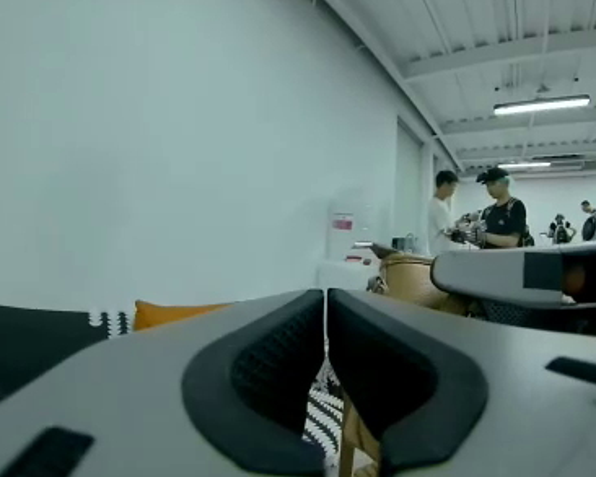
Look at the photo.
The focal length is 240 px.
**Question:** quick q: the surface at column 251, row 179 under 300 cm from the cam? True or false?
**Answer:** True.

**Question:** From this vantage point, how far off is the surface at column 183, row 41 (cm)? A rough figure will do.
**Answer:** Approximately 80 cm.

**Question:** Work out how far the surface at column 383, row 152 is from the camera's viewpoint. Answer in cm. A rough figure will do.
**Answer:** Approximately 224 cm.

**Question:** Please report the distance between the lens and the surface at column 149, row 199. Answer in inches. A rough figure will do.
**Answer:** Approximately 35 in.

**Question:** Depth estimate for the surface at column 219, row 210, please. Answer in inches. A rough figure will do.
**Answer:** Approximately 44 in.

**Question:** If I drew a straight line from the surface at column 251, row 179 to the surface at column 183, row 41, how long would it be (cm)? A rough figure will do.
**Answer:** Approximately 72 cm.

